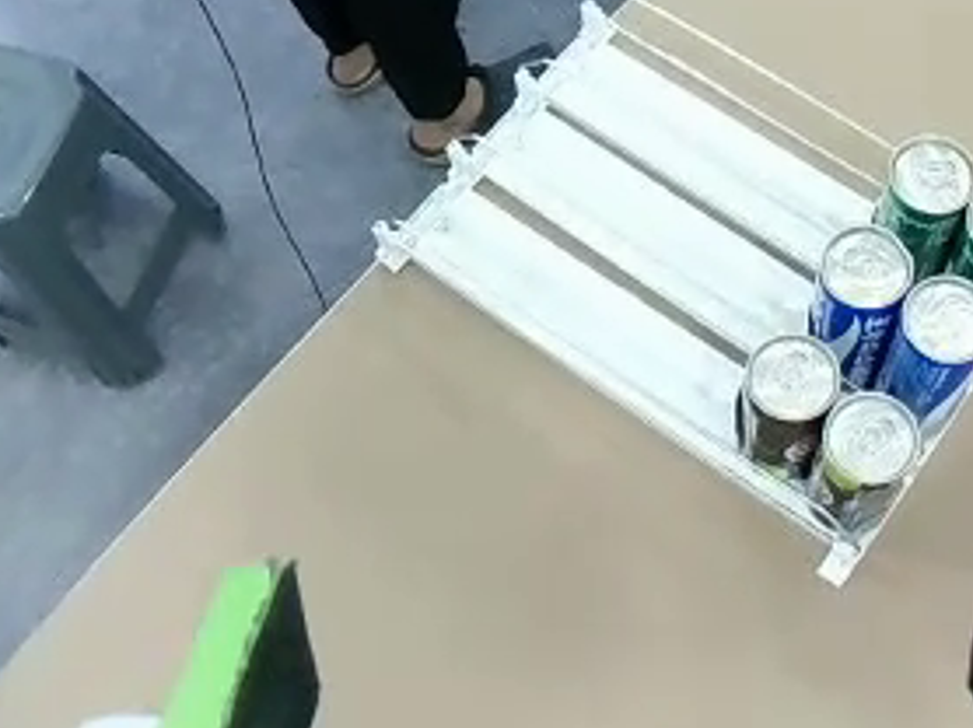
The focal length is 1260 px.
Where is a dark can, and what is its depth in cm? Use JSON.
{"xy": [792, 376], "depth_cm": 67.3}
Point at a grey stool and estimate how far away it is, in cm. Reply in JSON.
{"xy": [5, 138], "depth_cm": 147.5}
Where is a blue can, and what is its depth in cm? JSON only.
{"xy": [946, 330], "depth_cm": 66.4}
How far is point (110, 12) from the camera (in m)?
2.112
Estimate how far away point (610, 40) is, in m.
0.934
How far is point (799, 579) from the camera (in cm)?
73.9
